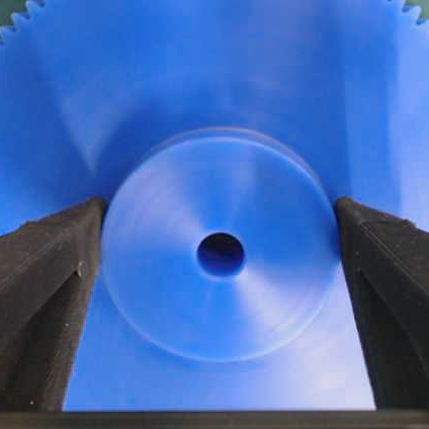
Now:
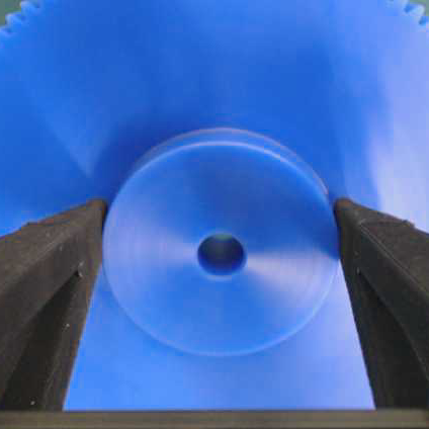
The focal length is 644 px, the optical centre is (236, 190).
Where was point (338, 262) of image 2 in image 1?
moved
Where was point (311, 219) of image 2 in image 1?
moved
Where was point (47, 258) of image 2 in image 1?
on the gripper
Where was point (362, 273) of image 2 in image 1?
on the gripper
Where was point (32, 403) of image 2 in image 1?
on the gripper
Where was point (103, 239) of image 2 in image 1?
moved
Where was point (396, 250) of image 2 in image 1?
on the gripper
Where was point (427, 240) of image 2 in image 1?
on the gripper
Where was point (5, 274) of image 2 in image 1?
on the gripper
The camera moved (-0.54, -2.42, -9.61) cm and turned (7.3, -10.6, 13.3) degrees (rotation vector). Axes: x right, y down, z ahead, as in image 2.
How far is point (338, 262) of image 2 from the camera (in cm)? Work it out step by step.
Match in image 1: it moved, so can't triangulate
Estimated depth ≈ 16.0 cm
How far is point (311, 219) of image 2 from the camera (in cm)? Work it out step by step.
Match in image 1: it moved, so can't triangulate
Estimated depth ≈ 15.6 cm
